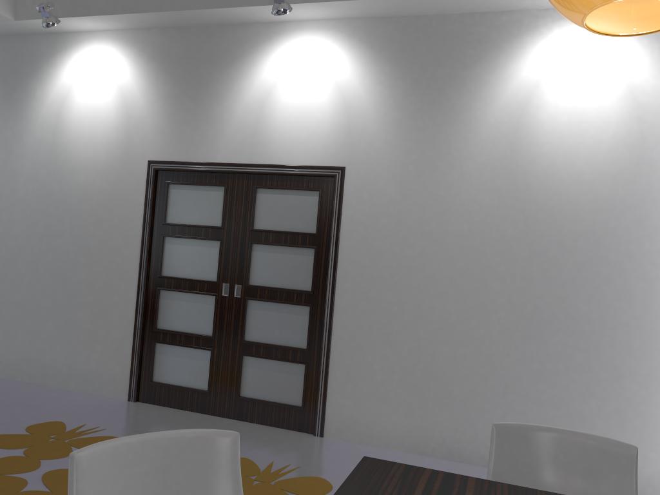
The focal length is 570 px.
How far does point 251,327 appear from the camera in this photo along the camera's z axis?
4.58 metres

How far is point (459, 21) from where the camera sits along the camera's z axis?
4.13 metres

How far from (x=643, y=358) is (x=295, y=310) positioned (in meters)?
2.44

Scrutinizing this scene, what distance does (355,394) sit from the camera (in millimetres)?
4270

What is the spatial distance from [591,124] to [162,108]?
337cm

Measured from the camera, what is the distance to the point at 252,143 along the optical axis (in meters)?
4.60

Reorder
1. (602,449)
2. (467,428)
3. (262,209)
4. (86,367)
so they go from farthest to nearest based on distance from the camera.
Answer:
1. (86,367)
2. (262,209)
3. (467,428)
4. (602,449)

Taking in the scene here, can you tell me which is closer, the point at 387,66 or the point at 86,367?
the point at 387,66

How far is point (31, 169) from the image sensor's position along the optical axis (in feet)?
17.3

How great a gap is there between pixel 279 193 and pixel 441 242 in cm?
134

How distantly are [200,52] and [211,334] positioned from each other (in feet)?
7.71

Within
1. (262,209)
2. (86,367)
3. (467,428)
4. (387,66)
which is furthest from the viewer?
(86,367)

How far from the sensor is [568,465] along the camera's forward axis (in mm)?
2118

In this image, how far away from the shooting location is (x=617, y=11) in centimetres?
117

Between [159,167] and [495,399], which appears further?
[159,167]

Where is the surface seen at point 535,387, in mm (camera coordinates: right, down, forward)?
(1397, 954, 3890)

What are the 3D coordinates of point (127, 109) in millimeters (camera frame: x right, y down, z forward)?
(-1758, -1198, 4974)

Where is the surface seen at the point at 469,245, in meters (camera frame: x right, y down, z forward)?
(0.99, -0.02, 4.05)

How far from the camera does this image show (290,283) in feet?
14.8

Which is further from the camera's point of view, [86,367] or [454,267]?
[86,367]

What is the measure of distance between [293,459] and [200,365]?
129 centimetres

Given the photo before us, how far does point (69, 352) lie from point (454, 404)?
3358 mm

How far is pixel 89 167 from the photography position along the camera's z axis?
5077mm
